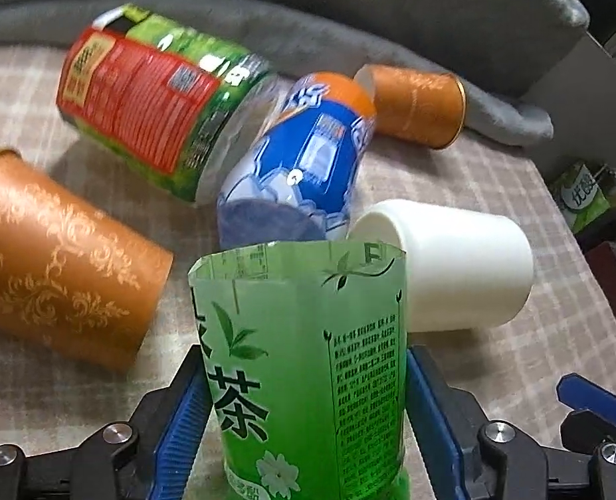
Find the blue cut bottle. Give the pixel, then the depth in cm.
298,159, 18.4 centimetres
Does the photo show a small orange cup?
Yep.
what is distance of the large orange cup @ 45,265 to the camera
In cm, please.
Approximately 11.7 centimetres.
